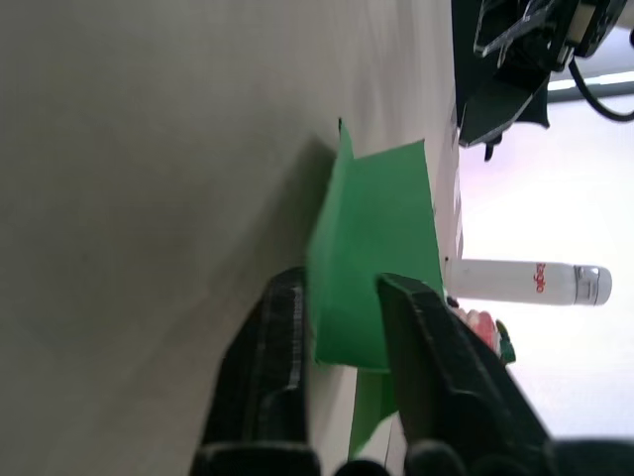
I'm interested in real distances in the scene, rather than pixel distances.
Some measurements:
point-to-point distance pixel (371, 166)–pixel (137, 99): 11.2 centimeters.
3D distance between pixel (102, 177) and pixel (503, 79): 24.3 centimeters.
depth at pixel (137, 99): 6.6 centimeters.
